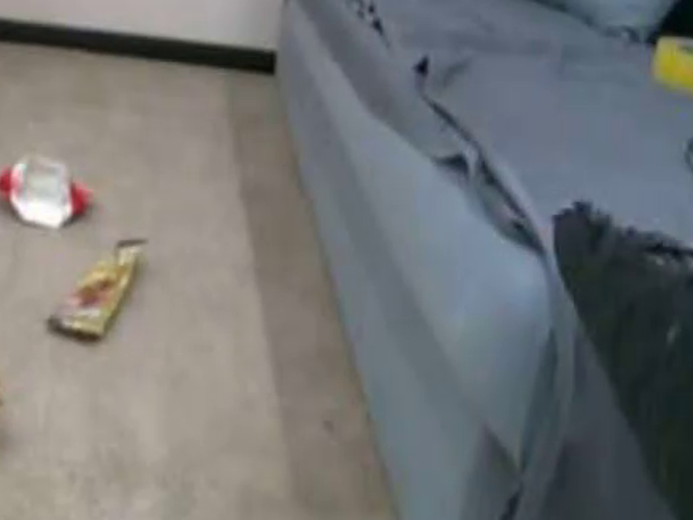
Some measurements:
**Of point (89, 500) and point (278, 344), which sits deeper in the scene?**
point (278, 344)

**How far away does point (490, 177) sit from the point where this was shot? In inches, please.**
27.9 in

**Point (234, 411) from point (490, 177), distance? In inches, please.**
15.5 in

